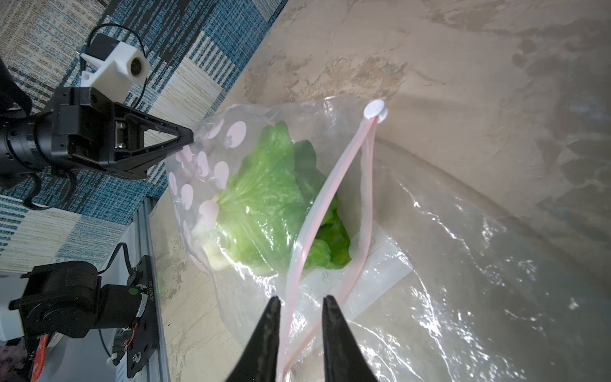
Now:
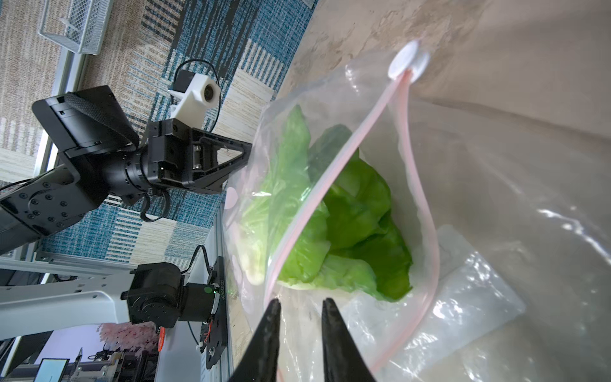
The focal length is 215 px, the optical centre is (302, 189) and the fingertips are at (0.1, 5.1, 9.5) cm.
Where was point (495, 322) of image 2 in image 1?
[398, 278]
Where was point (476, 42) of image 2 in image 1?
[396, 102]
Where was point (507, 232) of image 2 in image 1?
[407, 225]
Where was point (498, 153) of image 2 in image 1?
[406, 177]
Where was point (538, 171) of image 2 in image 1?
[425, 190]
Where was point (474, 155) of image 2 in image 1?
[393, 176]
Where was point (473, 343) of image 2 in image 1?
[387, 293]
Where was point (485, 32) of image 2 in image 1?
[403, 97]
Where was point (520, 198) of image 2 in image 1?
[415, 205]
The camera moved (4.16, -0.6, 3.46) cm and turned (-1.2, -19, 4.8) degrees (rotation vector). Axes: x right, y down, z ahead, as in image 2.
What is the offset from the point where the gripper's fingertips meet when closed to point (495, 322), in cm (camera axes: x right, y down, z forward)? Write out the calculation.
Same point in image 1: (398, 278)
Lens distortion: small
Corrected for the turn = (398, 278) rotated by (1.2, 19, -4.8) degrees = (511, 281)
Disparity in y = 281 - 322 = -41 px
Pixels from centre = 281 - 189 = 92 px
Depth = (focal length · move down - pixels from centre · move ahead) / disparity = (215 · (-0.6) - 92 · 3.46) / (-41) = (-129 - 318.32) / (-41) = -447.32 / (-41) = 10.9 cm
Right of the camera ≈ 9.8 cm
Down from the camera ≈ 6.3 cm
Offset = (right, down, depth) - fingertips = (9.8, 6.3, 10.9) - (0.1, 5.1, 9.5) = (9.7, 1.2, 1.4) cm
Between the fingers? no
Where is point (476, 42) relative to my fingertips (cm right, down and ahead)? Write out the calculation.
Same point in image 1: (396, 102)
Lens distortion: small
Corrected for the turn = (396, 102) rotated by (1.2, 19, -4.8) degrees = (491, 62)
Disparity in y = 62 - 42 = 20 px
Pixels from centre = 62 - 189 = -127 px
Depth = (focal length · move down - pixels from centre · move ahead) / disparity = (215 · (-0.6) - (-127) · 3.46) / 20 = (-129 - (-439.42)) / 20 = 310.42 / 20 = 15.5 cm
Right of the camera ≈ 12.6 cm
Down from the camera ≈ -9.9 cm
Offset = (right, down, depth) - fingertips = (12.6, -9.9, 15.5) - (0.1, 5.1, 9.5) = (12.5, -15.0, 6.0) cm
Between the fingers? no
